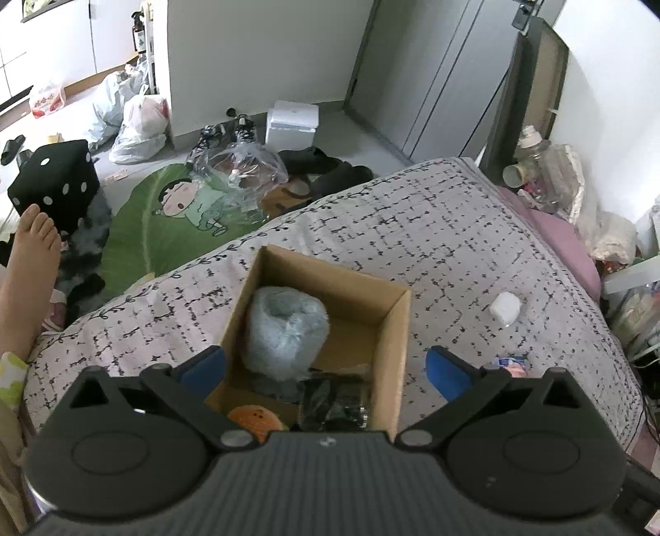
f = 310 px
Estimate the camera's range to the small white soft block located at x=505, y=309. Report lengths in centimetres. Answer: ~38.2 centimetres
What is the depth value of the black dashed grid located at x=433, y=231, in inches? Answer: ~18.1 inches
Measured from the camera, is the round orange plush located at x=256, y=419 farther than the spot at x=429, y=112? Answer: no
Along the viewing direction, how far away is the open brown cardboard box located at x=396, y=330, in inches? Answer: ~11.2 inches
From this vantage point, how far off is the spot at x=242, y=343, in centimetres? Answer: ~26.4 centimetres
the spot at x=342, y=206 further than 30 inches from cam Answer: no
